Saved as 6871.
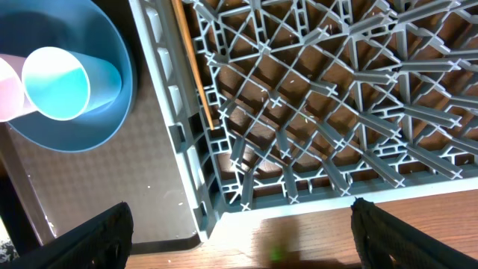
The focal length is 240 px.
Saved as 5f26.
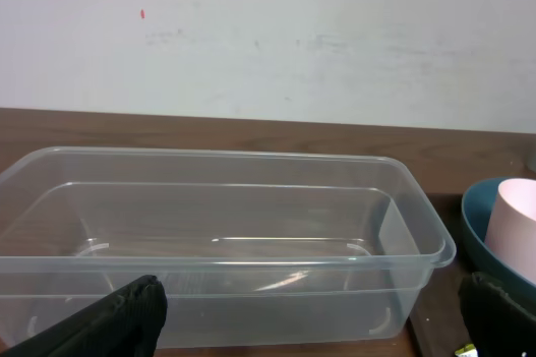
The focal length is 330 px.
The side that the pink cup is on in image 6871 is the left.
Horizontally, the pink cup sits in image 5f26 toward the right.
